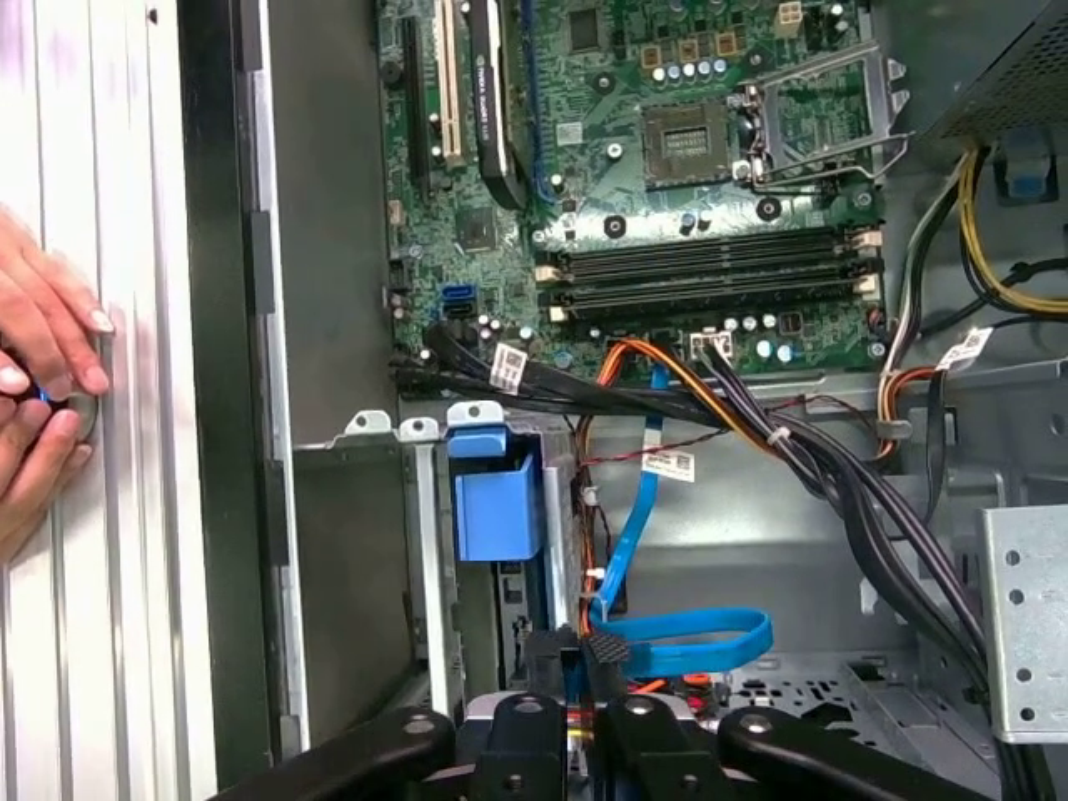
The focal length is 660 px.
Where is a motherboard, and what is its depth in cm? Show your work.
Pixel: (654, 171)
Endpoints: (387, 188), (876, 188)
Size in the image = 876 - 387 = 489 px
Actual size: about 25.0 cm
Depth = focal length * actual size / size in the image = 660 * 25.0 / 489 = 33.7 cm
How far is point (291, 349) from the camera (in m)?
0.230
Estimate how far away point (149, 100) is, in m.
0.410
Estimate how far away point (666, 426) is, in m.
0.293
